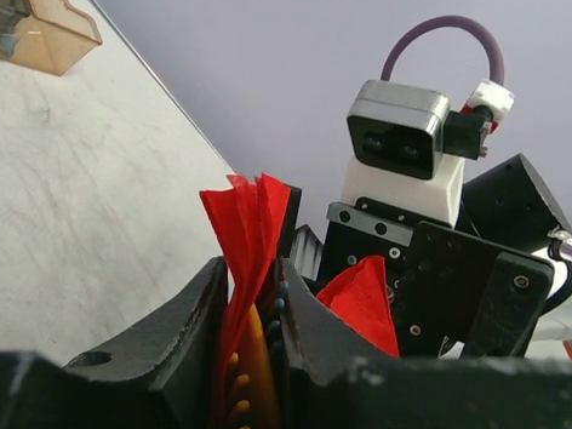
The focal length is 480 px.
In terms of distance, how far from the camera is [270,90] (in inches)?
28.13

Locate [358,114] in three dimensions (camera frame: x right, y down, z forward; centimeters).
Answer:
(3.2, -4.5, 21.6)

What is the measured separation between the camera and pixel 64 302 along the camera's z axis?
382 mm

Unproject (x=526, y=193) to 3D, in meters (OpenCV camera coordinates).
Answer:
(0.141, -0.012, 0.283)

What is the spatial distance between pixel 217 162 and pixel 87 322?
1.158 ft

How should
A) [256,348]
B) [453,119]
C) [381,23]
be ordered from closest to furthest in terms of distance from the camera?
[256,348] < [453,119] < [381,23]

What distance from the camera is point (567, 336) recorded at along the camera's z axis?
48.6 cm

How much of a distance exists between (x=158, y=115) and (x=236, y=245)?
1.810 feet

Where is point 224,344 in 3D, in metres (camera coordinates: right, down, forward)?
(-0.014, 0.029, 0.105)

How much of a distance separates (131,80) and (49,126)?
0.182m

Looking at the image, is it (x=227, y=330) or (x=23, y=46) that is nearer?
(x=227, y=330)

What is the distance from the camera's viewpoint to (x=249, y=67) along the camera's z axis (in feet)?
2.297

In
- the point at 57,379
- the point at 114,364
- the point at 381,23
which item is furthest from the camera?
the point at 381,23

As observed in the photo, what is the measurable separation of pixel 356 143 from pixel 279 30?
1.611 feet

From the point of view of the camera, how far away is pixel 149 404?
0.049 m

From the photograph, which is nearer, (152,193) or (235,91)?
(152,193)

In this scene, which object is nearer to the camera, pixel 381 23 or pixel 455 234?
pixel 455 234

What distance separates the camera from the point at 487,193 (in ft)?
0.960

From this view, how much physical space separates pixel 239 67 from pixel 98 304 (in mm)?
428

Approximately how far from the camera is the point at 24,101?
443 mm

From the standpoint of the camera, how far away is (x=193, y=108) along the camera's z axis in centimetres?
74.7

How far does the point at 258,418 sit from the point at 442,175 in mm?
172

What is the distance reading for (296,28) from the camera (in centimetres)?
66.2
